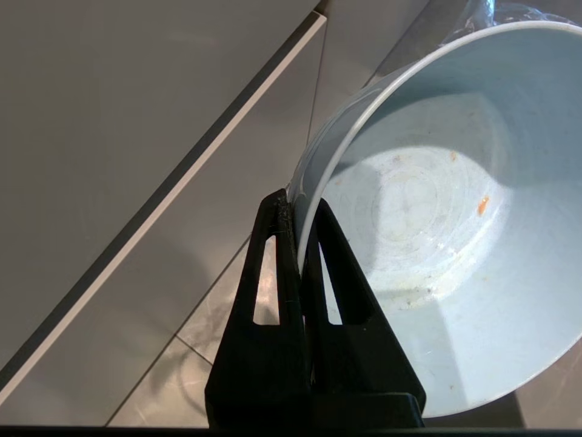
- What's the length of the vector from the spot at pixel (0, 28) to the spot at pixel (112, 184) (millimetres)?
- about 116 mm
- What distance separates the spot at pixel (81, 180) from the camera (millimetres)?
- about 213 mm
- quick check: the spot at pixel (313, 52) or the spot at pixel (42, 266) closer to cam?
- the spot at pixel (42, 266)
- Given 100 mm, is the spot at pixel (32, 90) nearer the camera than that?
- no
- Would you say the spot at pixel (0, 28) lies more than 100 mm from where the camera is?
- yes
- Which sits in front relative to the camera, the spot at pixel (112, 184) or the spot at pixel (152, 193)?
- the spot at pixel (112, 184)
